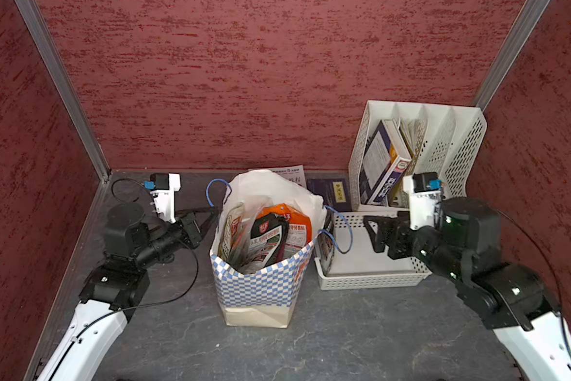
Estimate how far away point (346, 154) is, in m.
1.21
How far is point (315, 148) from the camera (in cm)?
119.8
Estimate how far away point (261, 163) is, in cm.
125.9
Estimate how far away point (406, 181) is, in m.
0.59
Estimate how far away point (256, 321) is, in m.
0.86
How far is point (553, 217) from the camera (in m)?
0.80
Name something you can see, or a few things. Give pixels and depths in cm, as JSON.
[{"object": "blue white box", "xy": [387, 157], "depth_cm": 98.6}]
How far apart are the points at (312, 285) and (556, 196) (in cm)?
60.0
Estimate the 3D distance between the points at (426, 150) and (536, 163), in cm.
34.4
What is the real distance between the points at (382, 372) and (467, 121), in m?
0.77
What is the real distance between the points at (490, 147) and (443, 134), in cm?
13.0
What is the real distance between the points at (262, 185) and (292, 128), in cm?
33.4
